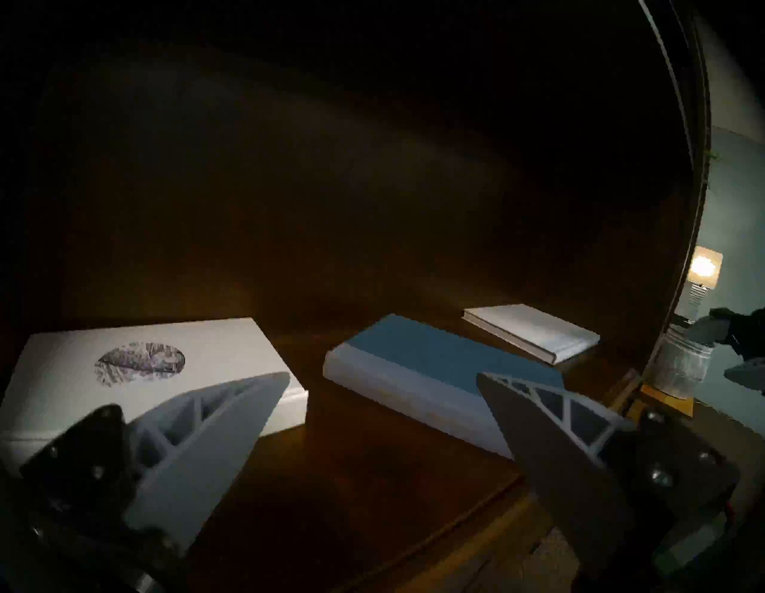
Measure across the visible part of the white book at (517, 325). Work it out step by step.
Real size ≈ 21.3 cm
Edge pixels: (472, 308), (582, 351)
Size in pixels = √((582 - 472)² + (351 - 308)²) = 118 px
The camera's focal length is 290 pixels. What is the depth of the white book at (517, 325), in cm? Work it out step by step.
Distance from the camera = focal length · real size / size in pixels = 290 · 21.3 / 118 = 52.3 cm
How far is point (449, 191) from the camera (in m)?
0.453
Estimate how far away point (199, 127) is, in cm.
24.5
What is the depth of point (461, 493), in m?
0.198
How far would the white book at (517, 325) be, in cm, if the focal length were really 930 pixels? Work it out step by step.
Distance from the camera = focal length · real size / size in pixels = 930 · 21.3 / 118 = 167.9 cm
